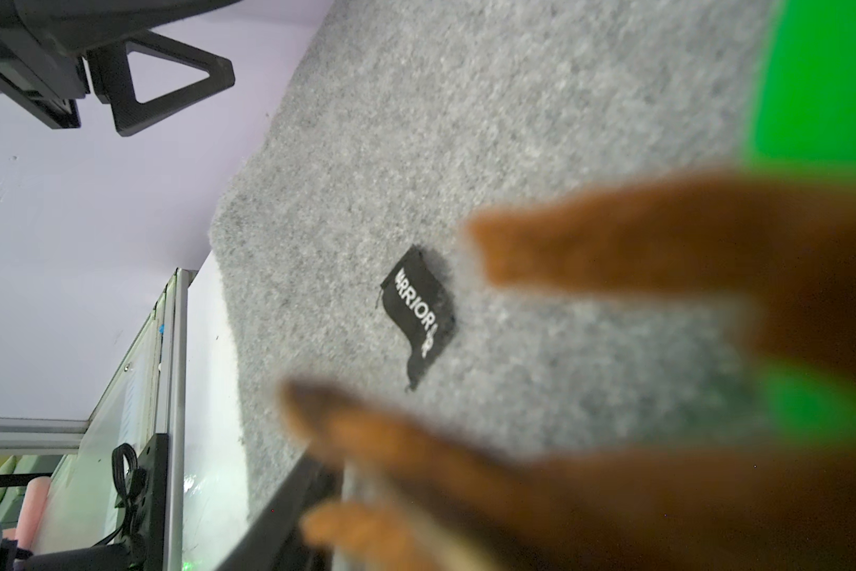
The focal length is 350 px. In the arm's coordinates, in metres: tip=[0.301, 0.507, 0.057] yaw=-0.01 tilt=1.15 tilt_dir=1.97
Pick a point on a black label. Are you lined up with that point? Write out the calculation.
Black label: at (416, 299)
Going straight down, the gripper lands at: (412, 453)
Error right in the image ~ 0.004 m
Error up in the image ~ 0.040 m
Image right, in the arm's axes = (cos(yaw), sin(yaw)) = (cos(-0.01), sin(-0.01)) = (1.000, -0.010)
Image up, in the arm's axes = (-sin(yaw), cos(yaw)) = (0.010, 1.000)
Move = error right * image right + error up * image up = 0.004 * (1.000, -0.010) + 0.040 * (0.010, 1.000) = (0.004, 0.040) m
Target = tip + move = (0.301, 0.507) + (0.004, 0.040) = (0.305, 0.547) m
Distance to move = sqrt(0.004**2 + 0.040**2) = 0.040 m
Lined up (within 0.02 m)? 0.040 >= 0.02, so no
